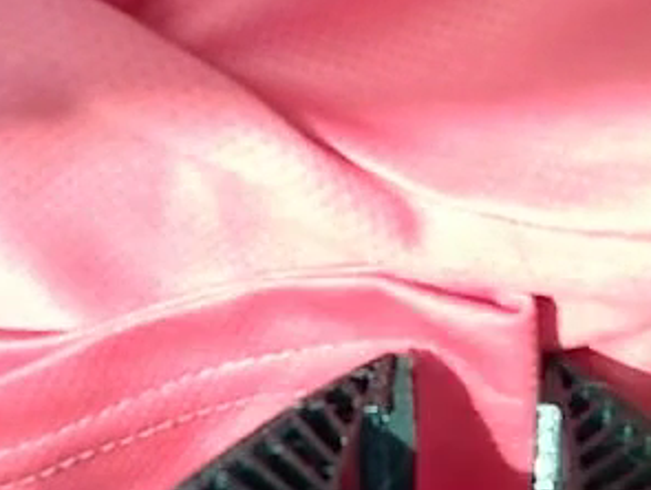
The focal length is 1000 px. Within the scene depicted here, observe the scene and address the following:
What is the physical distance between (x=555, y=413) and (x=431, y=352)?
0.02 meters

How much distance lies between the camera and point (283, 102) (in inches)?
4.92

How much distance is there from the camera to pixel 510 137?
0.393ft

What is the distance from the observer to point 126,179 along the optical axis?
0.13m

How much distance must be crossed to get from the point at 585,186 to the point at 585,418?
0.03 meters

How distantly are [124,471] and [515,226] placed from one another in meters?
0.07

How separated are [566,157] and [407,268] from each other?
0.03m

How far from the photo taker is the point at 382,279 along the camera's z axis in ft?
0.42

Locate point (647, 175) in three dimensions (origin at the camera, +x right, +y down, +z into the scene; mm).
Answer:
(39, -8, 117)

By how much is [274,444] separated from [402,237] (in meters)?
0.03

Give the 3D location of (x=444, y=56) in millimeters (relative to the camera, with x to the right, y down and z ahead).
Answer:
(14, -23, 119)

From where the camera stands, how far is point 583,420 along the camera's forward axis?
11.3cm

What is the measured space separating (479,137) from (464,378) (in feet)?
0.11

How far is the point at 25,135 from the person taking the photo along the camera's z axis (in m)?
0.13

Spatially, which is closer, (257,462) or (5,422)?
(257,462)

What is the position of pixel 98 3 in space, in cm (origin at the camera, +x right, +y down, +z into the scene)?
(-2.7, -2.9, 12.4)

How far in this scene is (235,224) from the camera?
0.13 m

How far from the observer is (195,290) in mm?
137

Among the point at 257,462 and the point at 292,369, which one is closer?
the point at 257,462

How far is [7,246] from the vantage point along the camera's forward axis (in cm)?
13.6
